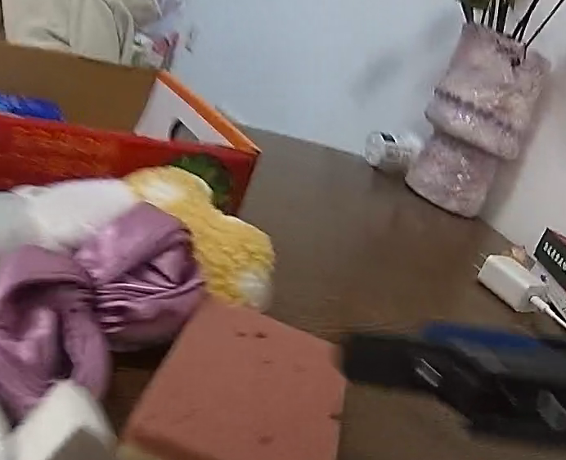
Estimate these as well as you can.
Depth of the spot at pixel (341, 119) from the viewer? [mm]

about 1186 mm

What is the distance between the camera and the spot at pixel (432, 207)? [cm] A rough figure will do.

about 77 cm

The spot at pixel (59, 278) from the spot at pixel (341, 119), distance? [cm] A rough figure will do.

about 102 cm

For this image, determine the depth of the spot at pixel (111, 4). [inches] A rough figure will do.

about 44 in

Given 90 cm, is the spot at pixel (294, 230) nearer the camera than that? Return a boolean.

true

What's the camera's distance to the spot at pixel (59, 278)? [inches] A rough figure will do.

about 8 in

